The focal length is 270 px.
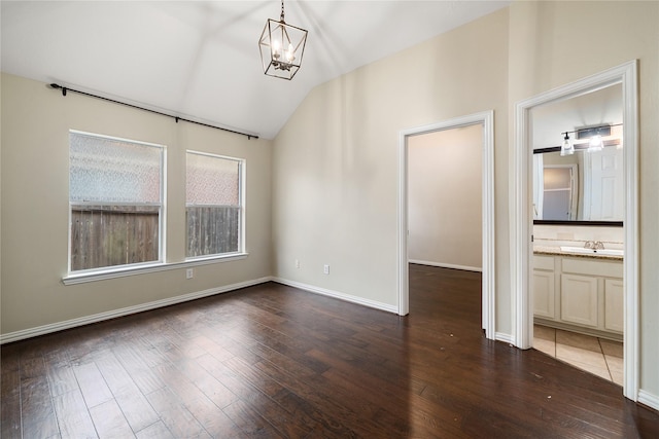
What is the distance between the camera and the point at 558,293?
2.88 metres

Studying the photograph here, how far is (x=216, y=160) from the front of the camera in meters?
4.16

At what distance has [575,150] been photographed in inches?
129

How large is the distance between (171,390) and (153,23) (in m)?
3.20

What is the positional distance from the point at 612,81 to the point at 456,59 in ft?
4.29

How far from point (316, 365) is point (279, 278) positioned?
2.62 metres

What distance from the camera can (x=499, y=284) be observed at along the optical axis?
2531 millimetres

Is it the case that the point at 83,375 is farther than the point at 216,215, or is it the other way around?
the point at 216,215

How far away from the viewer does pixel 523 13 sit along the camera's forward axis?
7.66 ft

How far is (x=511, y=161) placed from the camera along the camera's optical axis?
2443 mm

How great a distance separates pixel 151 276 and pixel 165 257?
0.27 m

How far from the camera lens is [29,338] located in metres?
2.61

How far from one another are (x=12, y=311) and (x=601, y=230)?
605 centimetres

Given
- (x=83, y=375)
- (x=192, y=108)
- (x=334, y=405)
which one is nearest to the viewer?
(x=334, y=405)

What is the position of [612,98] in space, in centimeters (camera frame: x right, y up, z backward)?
(275, 118, -267)

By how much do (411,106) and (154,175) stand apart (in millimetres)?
3267

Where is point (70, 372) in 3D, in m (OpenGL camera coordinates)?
(-1.94, -1.15, -2.06)

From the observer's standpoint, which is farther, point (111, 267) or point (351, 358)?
point (111, 267)

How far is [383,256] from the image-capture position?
3.33 m

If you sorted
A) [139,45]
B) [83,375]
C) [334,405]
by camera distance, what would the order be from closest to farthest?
[334,405], [83,375], [139,45]

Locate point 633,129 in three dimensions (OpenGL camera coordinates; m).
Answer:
(1.89, 0.56, -1.71)

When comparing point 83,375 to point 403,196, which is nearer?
point 83,375

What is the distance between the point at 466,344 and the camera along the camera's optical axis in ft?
8.12
